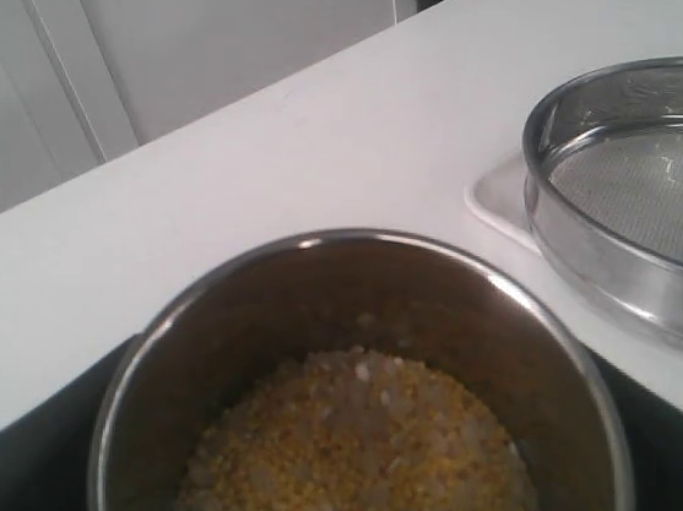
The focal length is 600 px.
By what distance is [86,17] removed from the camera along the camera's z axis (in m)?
0.810

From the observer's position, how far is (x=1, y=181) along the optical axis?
852 millimetres

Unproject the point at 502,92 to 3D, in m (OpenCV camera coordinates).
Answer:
(0.125, -0.127, 0.463)

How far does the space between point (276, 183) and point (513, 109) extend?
18.3 centimetres

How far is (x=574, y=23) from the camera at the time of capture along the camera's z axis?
52.8cm

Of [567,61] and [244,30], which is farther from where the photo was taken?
[244,30]

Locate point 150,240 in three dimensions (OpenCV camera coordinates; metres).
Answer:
(-0.124, -0.010, 0.393)

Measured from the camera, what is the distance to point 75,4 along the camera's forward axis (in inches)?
31.24

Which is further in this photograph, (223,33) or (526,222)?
(223,33)

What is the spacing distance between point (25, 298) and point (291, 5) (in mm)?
785

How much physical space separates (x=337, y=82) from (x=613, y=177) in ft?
0.823

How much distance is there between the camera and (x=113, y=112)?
904mm

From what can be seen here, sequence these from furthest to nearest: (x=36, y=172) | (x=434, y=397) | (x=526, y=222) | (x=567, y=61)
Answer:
(x=36, y=172) > (x=567, y=61) > (x=526, y=222) > (x=434, y=397)

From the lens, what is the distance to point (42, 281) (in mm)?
380

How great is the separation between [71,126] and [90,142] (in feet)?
0.127

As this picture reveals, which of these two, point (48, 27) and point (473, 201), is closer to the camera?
point (473, 201)

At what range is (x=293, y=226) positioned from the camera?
0.384 m

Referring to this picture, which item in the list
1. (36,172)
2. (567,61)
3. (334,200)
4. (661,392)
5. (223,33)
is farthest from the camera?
(223,33)

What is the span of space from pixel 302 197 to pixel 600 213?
18.3cm

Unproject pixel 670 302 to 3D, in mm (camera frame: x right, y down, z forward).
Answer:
(132, 18, 247)

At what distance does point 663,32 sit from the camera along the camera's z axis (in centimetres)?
49.1

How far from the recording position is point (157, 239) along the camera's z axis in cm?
39.3

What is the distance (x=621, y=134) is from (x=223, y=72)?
748 millimetres
